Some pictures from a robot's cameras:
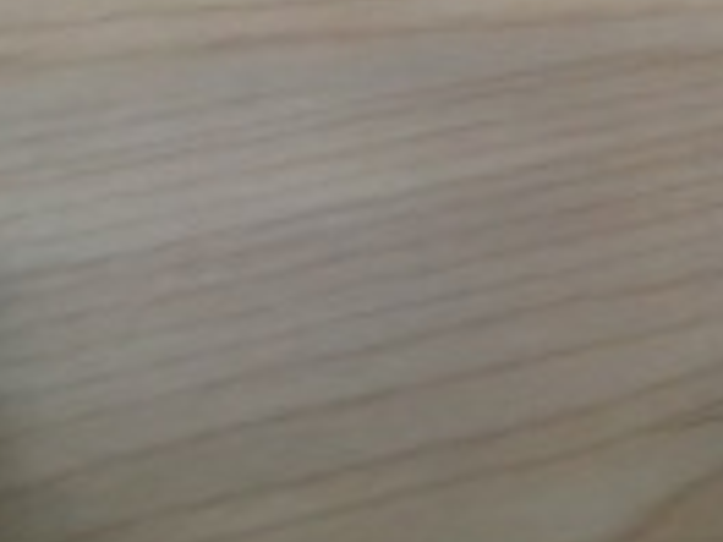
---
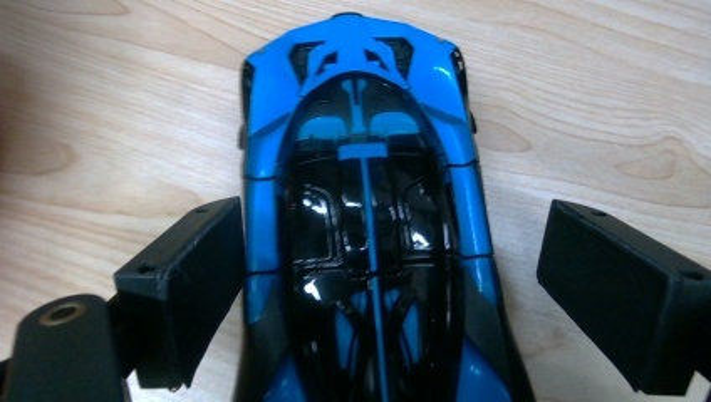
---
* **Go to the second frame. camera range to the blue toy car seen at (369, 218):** 3 inches
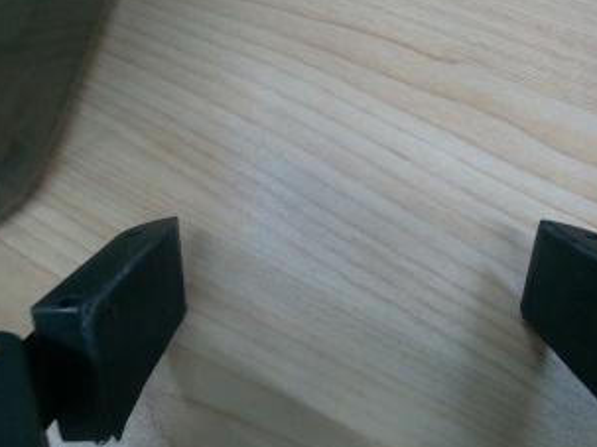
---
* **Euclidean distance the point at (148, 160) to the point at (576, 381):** 5 inches
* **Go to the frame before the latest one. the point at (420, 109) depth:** 4 inches
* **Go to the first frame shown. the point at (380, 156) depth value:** 5 inches
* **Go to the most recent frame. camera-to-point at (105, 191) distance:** 5 inches
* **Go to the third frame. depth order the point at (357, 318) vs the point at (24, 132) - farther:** the point at (24, 132)
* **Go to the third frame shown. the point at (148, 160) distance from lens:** 5 inches
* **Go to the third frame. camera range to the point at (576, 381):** 4 inches
